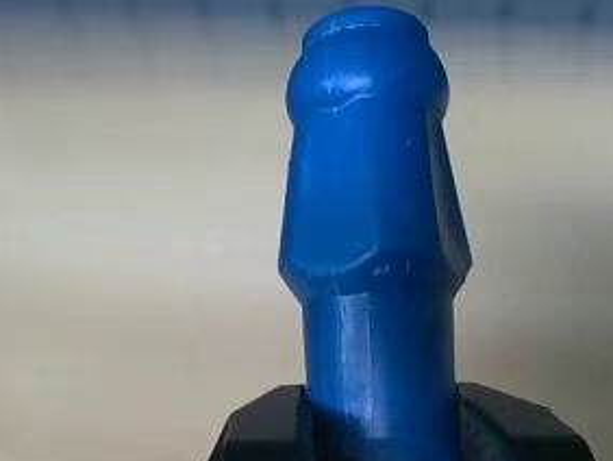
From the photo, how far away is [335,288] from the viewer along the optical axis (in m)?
0.091

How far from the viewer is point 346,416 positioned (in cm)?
8.8

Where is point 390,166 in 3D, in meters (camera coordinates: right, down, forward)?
(0.009, -0.007, 0.097)

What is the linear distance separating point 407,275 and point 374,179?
0.040ft

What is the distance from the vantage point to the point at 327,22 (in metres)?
0.110

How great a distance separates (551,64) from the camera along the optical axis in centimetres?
28.1

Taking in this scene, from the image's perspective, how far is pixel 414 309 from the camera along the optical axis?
0.090m

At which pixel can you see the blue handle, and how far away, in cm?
[377,307], 9.0 cm

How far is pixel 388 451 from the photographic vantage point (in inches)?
3.36

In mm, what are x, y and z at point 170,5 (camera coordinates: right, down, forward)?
(-46, -75, 301)

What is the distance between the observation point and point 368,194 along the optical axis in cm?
9.6

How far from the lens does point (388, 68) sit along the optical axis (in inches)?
4.08

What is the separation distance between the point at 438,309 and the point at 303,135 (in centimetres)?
2.8
